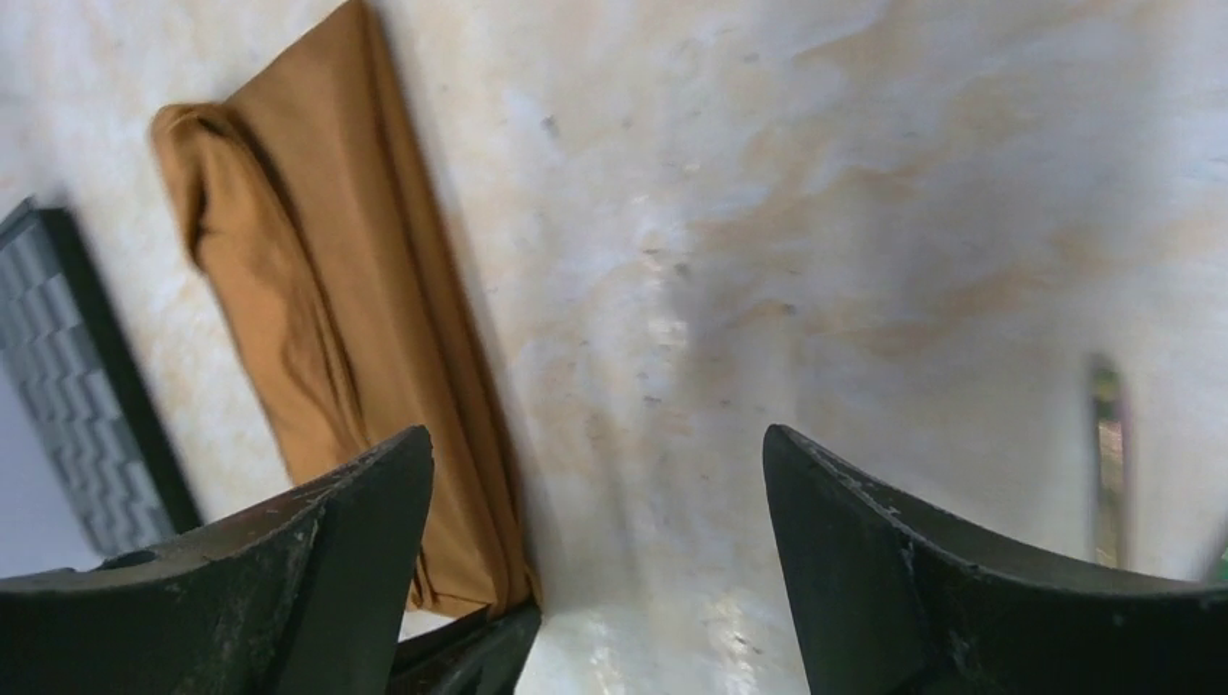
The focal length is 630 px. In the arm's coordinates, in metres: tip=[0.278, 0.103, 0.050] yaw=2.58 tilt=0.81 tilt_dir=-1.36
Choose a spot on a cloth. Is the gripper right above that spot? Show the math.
Cloth: at (291, 159)
Spot straight below the gripper: (679, 389)
Gap right in the picture ≈ -0.163 m
Gap up in the picture ≈ 0.060 m
Picture right, in the arm's axes = (cos(yaw), sin(yaw)) = (cos(2.58), sin(2.58)) = (-0.846, 0.533)
Picture up, in the arm's axes = (-sin(yaw), cos(yaw)) = (-0.533, -0.846)
Move = gap right × picture right + gap up × picture up = -0.163 × (-0.846, 0.533) + 0.060 × (-0.533, -0.846) = (0.106, -0.138) m
Goal = tip + move = (0.278, 0.103) + (0.106, -0.138) = (0.384, -0.035) m
Length of the move = √(0.106² + (-0.138)²) = 0.174 m
Lined up (within 0.02 m)? 0.174 ≥ 0.02, so no
